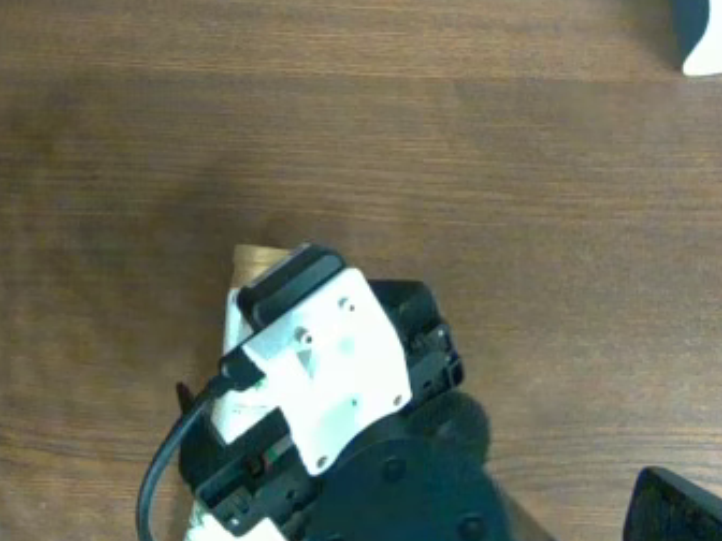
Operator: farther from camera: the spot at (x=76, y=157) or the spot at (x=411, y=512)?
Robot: spot at (x=76, y=157)
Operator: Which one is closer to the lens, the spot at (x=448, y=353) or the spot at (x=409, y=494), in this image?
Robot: spot at (x=409, y=494)
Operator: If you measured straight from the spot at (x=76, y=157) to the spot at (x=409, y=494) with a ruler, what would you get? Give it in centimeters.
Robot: 37.3
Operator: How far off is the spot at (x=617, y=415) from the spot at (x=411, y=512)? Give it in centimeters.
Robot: 31.1
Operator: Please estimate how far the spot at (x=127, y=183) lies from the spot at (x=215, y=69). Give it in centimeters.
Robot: 10.2
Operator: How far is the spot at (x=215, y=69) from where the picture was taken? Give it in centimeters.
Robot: 48.5
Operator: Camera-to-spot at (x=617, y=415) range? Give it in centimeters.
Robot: 46.1
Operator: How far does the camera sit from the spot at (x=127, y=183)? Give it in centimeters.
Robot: 46.6
